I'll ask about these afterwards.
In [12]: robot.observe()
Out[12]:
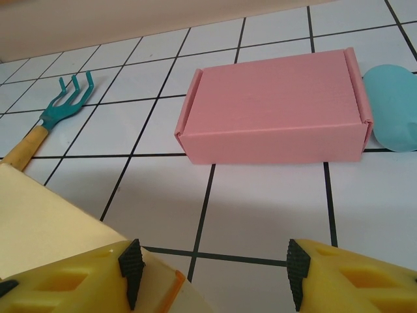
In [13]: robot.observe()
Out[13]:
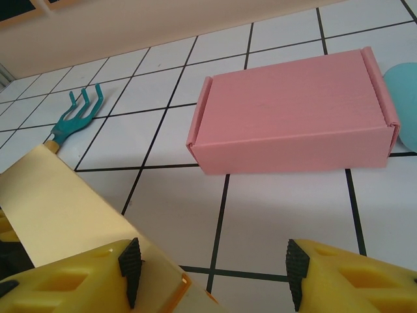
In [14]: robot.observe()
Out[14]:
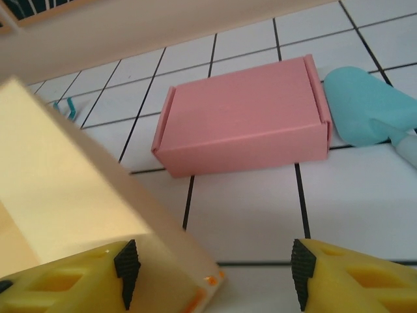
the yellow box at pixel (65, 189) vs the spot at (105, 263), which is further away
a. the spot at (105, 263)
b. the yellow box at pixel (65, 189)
b
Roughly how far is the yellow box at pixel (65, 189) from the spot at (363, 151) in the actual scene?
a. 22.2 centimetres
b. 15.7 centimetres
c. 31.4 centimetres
a
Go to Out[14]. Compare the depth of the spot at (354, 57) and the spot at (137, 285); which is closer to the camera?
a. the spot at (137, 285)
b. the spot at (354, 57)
a
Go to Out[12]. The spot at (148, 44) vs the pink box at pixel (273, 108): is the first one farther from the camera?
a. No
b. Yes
b
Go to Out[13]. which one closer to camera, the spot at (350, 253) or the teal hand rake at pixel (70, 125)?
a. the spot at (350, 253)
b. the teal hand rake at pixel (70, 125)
a
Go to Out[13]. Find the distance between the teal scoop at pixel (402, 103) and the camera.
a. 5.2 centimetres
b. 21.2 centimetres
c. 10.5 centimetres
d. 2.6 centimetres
b
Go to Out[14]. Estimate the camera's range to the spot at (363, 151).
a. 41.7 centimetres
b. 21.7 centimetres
b
